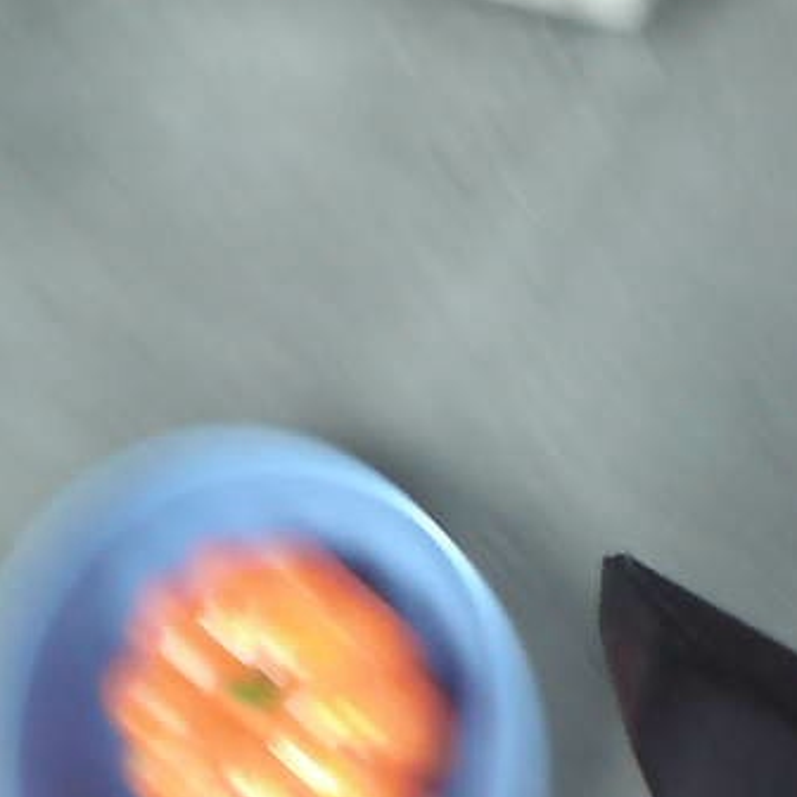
Lining my fingers up with the pumpkin at (276,710) takes a sideways move of 0.3 inches to the right.
Along where the gripper points, the separation between its tips and the pumpkin at (276,710) is 4.4 inches.
The gripper's vertical error to the pumpkin at (276,710), expressed in its own frame, is 4.4 inches down.
